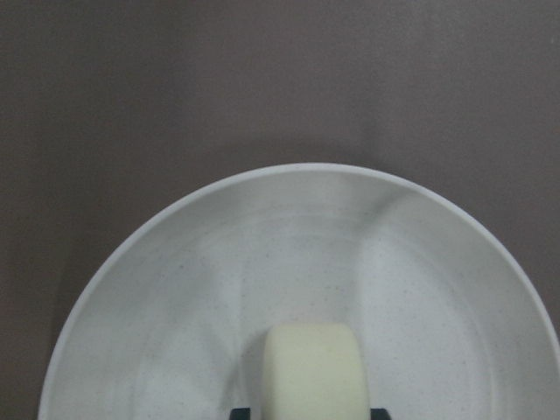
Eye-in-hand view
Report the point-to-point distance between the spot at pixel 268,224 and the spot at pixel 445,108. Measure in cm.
10.0 cm

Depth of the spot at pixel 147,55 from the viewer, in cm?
17.8 cm

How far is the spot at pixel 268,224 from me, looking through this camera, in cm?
16.7 cm

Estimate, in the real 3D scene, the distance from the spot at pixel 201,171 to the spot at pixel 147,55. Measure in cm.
5.6 cm

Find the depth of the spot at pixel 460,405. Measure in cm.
17.5 cm

